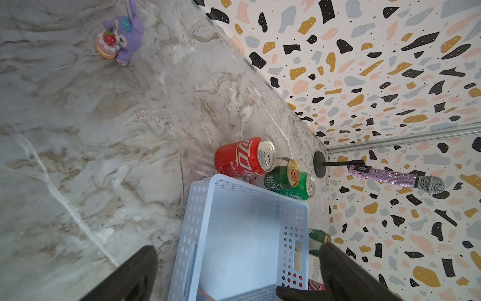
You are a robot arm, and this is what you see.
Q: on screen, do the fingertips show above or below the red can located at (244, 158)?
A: Below.
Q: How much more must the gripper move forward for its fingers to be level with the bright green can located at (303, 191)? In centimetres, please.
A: 25.1 centimetres.
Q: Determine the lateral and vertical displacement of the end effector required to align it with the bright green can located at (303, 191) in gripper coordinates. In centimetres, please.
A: 15.2 centimetres right / 15.5 centimetres down.
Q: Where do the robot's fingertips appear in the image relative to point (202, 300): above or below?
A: Above.
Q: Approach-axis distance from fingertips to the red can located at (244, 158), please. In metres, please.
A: 0.196 metres.
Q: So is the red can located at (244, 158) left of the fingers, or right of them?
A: Right.
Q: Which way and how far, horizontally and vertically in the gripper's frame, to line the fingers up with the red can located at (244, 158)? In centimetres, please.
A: 1.2 centimetres right / 4.6 centimetres down.
